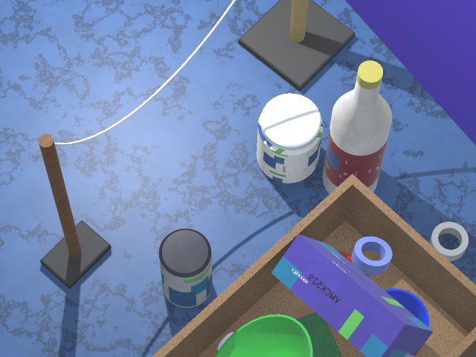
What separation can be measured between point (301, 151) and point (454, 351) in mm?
335

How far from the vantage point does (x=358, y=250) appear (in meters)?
1.793

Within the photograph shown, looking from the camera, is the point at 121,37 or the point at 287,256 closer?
the point at 287,256

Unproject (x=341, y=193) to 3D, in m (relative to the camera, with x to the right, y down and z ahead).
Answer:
(0.133, 0.019, 1.788)

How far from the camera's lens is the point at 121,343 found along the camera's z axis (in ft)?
5.994

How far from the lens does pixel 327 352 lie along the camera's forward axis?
5.854 ft

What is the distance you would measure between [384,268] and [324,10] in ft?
1.426

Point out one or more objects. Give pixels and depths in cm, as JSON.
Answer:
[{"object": "box", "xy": [350, 300], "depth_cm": 167.2}]

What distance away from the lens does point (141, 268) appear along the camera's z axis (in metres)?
1.871

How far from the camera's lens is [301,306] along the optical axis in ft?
6.060

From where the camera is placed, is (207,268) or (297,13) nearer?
(207,268)

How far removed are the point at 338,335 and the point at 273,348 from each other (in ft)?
0.424

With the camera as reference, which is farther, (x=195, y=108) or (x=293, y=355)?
(x=195, y=108)

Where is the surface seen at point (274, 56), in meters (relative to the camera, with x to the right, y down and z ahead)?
(0.051, -0.175, 1.993)

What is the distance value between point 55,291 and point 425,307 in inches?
19.21

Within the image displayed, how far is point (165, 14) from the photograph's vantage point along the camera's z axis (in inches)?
80.23

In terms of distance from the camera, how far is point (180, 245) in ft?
5.755

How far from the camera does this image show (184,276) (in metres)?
1.740
